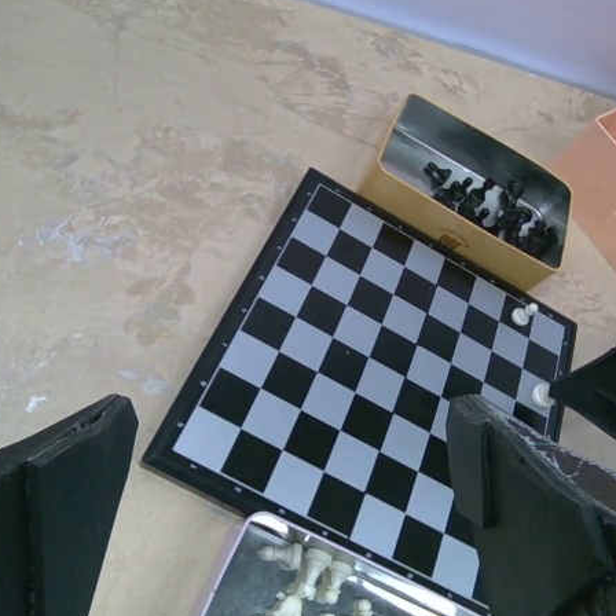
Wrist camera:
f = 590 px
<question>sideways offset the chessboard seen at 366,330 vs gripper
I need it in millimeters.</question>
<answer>37 mm to the right</answer>
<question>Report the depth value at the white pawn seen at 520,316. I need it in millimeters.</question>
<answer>roughly 513 mm</answer>
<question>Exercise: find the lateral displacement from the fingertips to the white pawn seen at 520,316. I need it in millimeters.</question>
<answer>174 mm to the right</answer>
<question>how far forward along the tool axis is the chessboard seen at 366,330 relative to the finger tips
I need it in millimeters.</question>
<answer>roughly 214 mm</answer>
